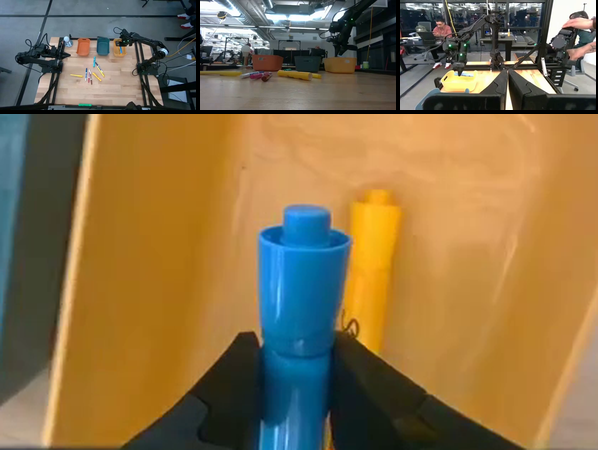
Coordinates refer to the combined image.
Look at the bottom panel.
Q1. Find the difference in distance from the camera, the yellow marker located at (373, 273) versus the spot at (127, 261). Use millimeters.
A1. roughly 28 mm

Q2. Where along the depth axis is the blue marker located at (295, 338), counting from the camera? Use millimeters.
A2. roughly 90 mm

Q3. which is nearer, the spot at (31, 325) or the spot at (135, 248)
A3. the spot at (135, 248)

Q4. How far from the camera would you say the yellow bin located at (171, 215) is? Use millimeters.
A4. roughly 162 mm

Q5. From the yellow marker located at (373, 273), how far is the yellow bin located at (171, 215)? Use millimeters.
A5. roughly 76 mm

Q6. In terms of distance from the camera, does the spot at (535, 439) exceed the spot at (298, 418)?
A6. yes

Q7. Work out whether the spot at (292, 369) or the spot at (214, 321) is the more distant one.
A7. the spot at (214, 321)

